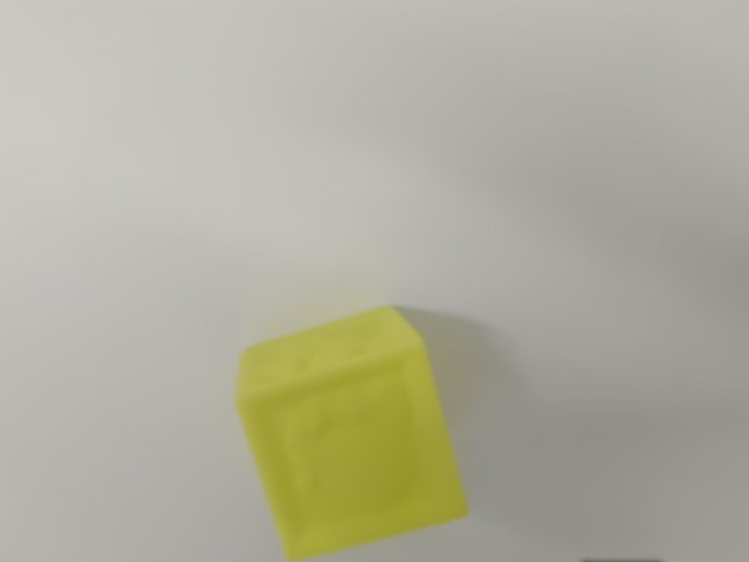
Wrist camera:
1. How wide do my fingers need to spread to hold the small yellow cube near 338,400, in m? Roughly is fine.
0.05 meters
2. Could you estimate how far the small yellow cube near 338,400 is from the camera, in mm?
218 millimeters
